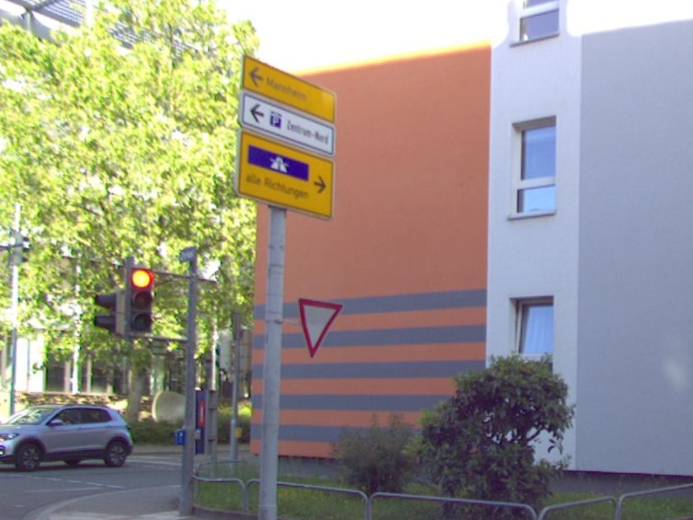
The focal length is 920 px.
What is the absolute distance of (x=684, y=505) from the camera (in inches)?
421

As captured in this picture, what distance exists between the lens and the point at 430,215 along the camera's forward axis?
620 inches

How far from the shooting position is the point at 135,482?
20359 mm

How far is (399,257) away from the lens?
632 inches

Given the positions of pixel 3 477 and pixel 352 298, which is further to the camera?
pixel 3 477

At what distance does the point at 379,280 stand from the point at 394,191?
4.94 ft

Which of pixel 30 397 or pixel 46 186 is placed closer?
pixel 46 186

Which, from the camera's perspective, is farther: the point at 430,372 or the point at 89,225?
the point at 89,225

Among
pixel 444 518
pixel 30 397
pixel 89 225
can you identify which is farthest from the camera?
pixel 30 397

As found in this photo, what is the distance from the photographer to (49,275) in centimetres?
3222

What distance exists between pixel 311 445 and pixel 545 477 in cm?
774

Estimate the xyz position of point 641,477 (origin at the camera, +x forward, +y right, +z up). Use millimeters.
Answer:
(12697, 4288, -3042)

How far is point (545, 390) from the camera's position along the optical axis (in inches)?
388

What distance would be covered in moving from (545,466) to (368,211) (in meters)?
7.81

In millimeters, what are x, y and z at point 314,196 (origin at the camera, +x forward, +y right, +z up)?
(11653, -351, 746)

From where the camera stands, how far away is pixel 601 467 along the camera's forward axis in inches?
512

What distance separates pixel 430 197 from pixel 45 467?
12254 mm

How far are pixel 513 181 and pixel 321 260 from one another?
4.14 meters

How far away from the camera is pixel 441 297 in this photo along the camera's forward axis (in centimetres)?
1537

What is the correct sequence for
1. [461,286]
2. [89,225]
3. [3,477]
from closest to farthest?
[461,286] < [3,477] < [89,225]

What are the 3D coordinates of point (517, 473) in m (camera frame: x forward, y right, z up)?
(9.72, 1.86, -2.26)

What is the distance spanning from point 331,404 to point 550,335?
4462 mm

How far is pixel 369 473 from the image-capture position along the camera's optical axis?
12.1 m
